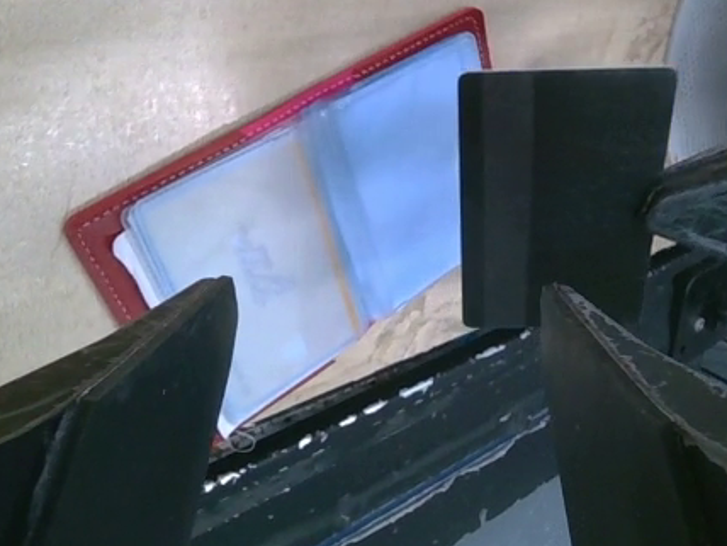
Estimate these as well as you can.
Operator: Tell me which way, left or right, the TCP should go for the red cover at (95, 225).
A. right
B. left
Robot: B
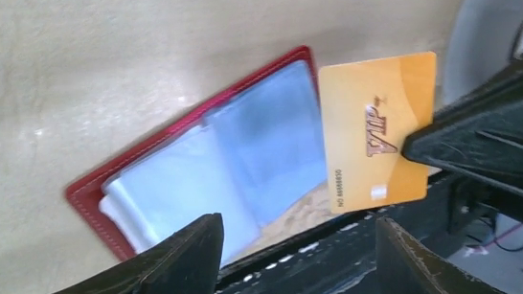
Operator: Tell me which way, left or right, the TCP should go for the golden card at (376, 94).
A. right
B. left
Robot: A
